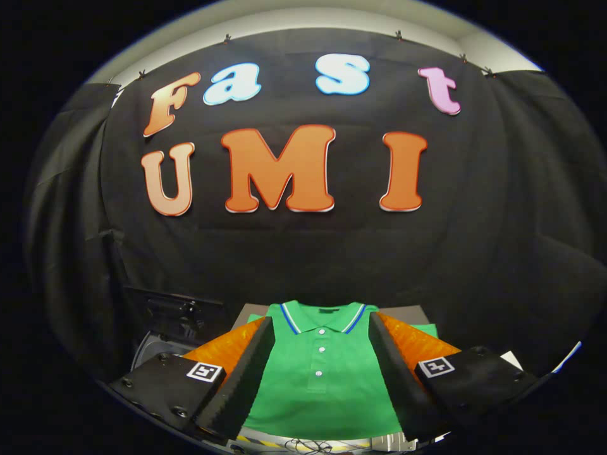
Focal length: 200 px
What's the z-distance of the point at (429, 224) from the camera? The depth is 673 mm.
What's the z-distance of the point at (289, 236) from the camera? The depth is 722 mm.
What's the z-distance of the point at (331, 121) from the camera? The depth is 579 mm.
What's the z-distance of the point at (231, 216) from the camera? The depth is 709 mm.
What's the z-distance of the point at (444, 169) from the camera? The depth is 596 mm.
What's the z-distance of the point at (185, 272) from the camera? The depth is 821 mm.
